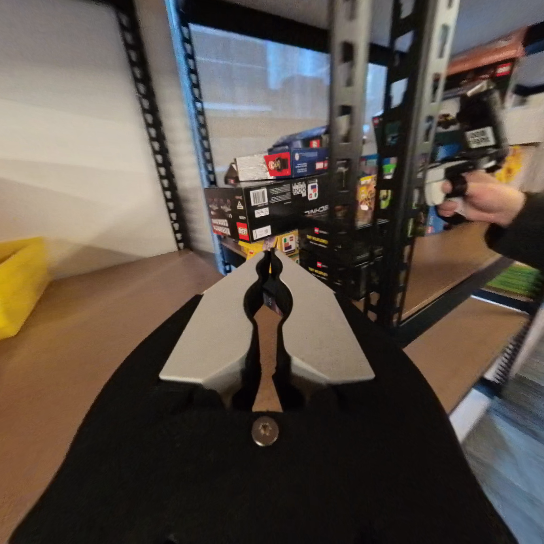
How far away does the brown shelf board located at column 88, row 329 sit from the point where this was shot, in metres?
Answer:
0.352 m
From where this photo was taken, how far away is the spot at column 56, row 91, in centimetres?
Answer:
47.7 cm
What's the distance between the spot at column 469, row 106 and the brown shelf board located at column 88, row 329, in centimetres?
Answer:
68.9 cm
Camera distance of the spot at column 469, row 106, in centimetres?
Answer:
35.9 cm
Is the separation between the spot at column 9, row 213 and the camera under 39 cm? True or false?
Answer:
false
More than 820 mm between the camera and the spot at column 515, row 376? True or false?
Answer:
true
